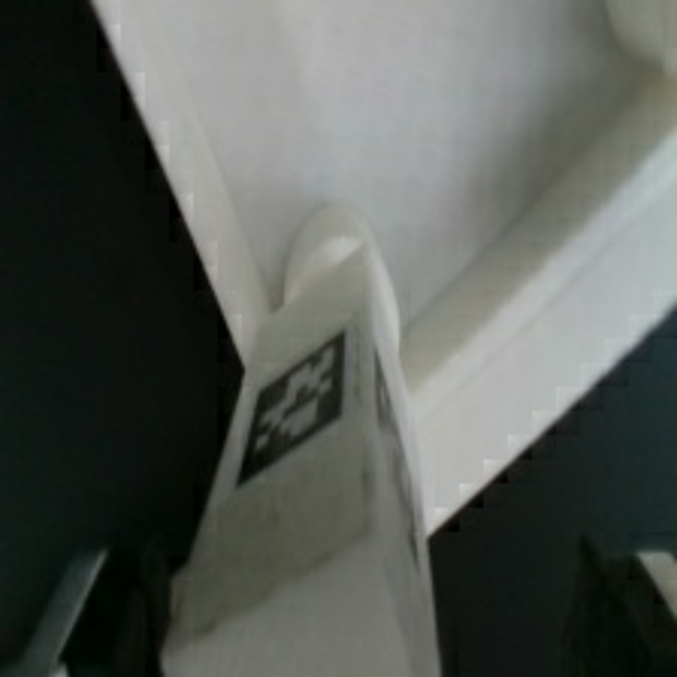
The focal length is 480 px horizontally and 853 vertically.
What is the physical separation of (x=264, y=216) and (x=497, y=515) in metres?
0.109

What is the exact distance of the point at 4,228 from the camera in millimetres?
148

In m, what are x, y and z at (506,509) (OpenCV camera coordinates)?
(0.063, 0.038, 0.185)

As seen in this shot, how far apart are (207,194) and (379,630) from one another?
89 mm

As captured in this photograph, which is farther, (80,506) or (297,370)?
(80,506)

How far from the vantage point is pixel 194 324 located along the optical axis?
0.524 feet

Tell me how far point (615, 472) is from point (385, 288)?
0.113 m

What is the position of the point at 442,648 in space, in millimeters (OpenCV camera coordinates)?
(40, 72, 194)

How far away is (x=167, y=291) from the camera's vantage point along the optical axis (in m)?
0.157

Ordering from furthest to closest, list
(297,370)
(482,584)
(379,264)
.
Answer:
(482,584), (379,264), (297,370)

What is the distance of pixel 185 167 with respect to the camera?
0.123 meters

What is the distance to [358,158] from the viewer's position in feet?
0.506

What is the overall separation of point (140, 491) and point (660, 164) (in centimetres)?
17.5

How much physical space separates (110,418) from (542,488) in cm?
15.8

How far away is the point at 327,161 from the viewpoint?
0.153m

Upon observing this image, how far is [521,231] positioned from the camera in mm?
156

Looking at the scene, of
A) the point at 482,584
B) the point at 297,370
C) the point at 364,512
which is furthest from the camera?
the point at 482,584

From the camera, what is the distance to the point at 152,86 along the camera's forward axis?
11.8 centimetres

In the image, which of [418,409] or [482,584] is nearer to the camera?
[418,409]

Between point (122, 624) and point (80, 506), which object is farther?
point (80, 506)

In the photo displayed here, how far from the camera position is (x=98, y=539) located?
0.171m

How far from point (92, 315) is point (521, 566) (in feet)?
0.544

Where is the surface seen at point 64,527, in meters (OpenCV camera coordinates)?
(-0.098, 0.038, 0.169)
